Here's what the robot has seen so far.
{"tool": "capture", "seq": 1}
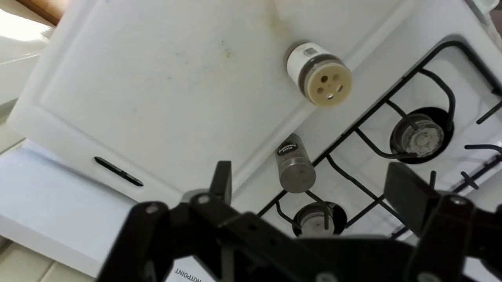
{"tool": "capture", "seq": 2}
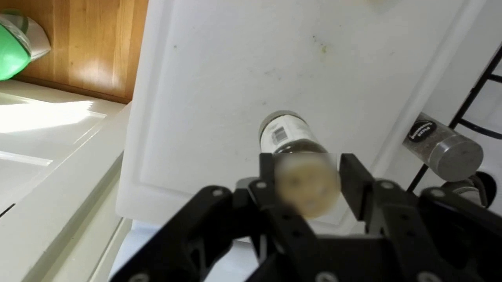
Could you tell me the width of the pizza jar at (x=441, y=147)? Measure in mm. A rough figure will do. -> 44 mm
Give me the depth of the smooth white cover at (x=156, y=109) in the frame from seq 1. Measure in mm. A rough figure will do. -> 357 mm
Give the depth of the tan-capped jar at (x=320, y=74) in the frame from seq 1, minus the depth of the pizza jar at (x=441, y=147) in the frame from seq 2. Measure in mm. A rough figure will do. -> -42 mm
